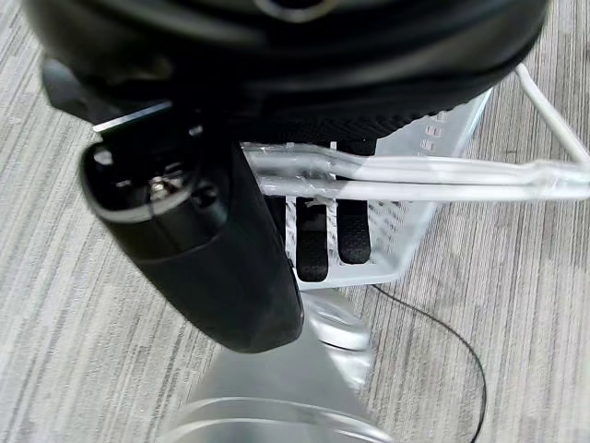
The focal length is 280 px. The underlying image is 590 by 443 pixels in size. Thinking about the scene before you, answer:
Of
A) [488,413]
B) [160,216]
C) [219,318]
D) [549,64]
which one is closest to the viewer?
[160,216]

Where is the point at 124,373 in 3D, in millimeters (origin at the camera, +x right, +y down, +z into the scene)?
(-377, 319, 620)

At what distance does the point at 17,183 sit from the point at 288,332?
101.5 centimetres

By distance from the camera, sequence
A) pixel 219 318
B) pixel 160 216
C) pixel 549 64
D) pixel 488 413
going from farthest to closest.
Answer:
pixel 549 64
pixel 488 413
pixel 219 318
pixel 160 216

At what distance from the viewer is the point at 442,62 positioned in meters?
0.053

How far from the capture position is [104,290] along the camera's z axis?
0.667 m

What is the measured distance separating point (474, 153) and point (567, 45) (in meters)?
0.480

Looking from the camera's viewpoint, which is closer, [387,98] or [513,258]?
[387,98]

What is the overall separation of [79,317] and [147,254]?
2.608ft

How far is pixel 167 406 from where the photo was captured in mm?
599

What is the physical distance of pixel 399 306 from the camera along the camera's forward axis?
62.9 centimetres

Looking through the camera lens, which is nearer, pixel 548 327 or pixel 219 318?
pixel 219 318

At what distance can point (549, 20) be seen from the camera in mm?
793

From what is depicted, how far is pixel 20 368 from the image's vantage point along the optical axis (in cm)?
63.4

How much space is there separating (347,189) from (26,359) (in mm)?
894

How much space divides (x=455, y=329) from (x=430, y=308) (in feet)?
0.223

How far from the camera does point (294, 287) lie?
8.3cm

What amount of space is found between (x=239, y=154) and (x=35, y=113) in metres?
1.099

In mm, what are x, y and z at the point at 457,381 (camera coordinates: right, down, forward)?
(352, 323, 592)

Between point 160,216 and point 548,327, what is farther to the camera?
point 548,327

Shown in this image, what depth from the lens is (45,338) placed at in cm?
64.8

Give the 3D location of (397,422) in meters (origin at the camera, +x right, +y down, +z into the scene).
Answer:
(0.219, 0.401, 0.579)

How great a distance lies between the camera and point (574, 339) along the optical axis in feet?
1.976
